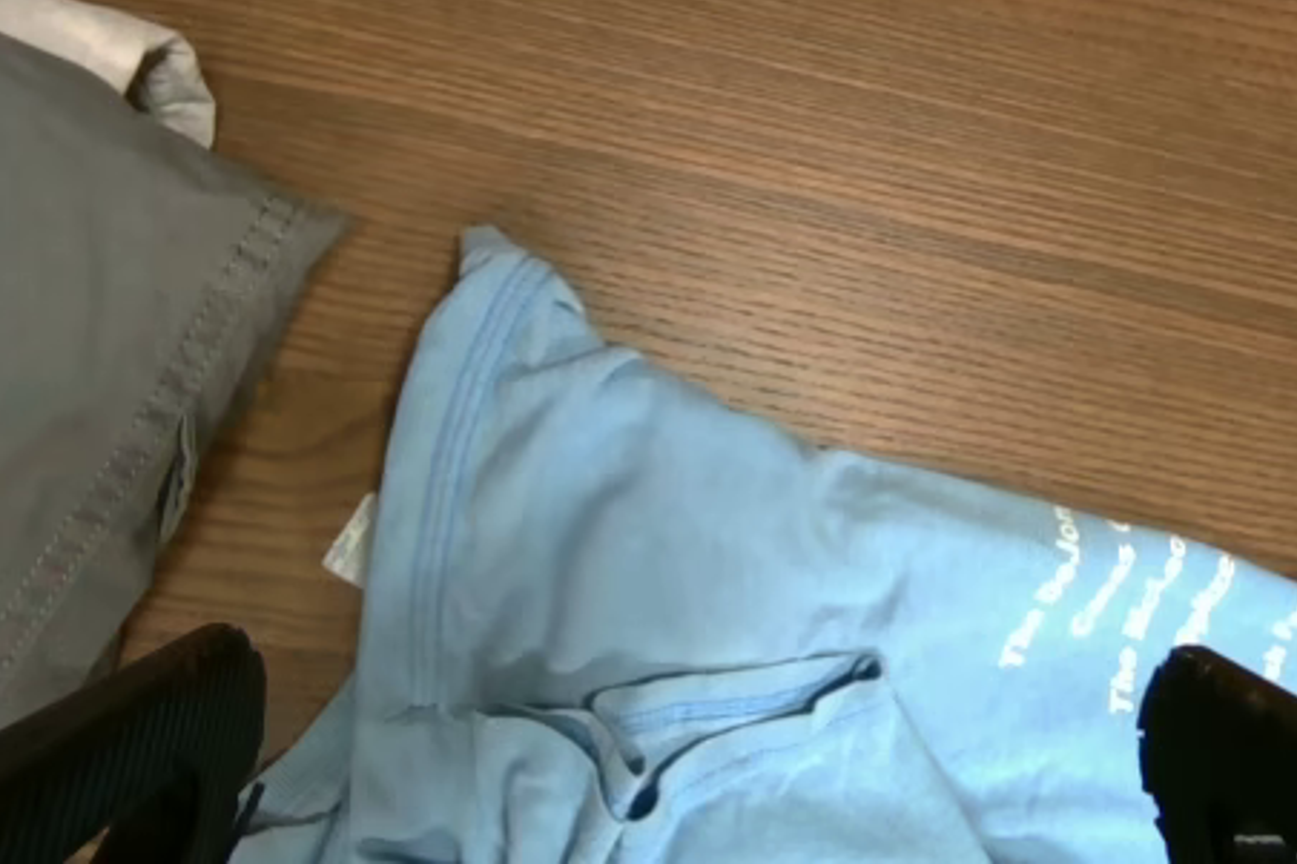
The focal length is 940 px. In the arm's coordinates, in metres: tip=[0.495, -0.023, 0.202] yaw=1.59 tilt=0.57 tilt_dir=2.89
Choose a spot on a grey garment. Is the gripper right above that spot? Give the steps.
Grey garment: pixel (47, 262)
Going straight down, the gripper lands at: (596, 517)
Offset right in the image ≈ -0.133 m
Offset up in the image ≈ 0.065 m
Image right, in the arm's axes = (cos(yaw), sin(yaw)) = (cos(1.59), sin(1.59)) = (-0.019, 1.000)
Image up, in the arm's axes = (-sin(yaw), cos(yaw)) = (-1.000, -0.019)
Move = offset right * image right + offset up * image up = -0.133 * (-0.019, 1.000) + 0.065 * (-1.000, -0.019) = (-0.062, -0.134) m
Goal = tip + move = (0.495, -0.023) + (-0.062, -0.134) = (0.433, -0.157) m
Distance to move = sqrt((-0.062)^2 + (-0.134)^2) = 0.148 m
Lined up (within 0.02 m)? 0.148 >= 0.02, so no
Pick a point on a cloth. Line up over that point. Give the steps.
Cloth: pixel (747, 647)
Going straight down, the gripper lands at: (596, 517)
Offset right in the image ≈ 0.047 m
Offset up in the image ≈ -0.040 m
Image right, in the arm's axes = (cos(yaw), sin(yaw)) = (cos(1.59), sin(1.59)) = (-0.019, 1.000)
Image up, in the arm's axes = (-sin(yaw), cos(yaw)) = (-1.000, -0.019)
Move = offset right * image right + offset up * image up = 0.047 * (-0.019, 1.000) + (-0.040) * (-1.000, -0.019) = (0.039, 0.048) m
Goal = tip + move = (0.495, -0.023) + (0.039, 0.048) = (0.534, 0.025) m
Distance to move = sqrt(0.039^2 + 0.048^2) = 0.062 m
Already lined up (within 0.02 m)? 0.062 >= 0.02, so no
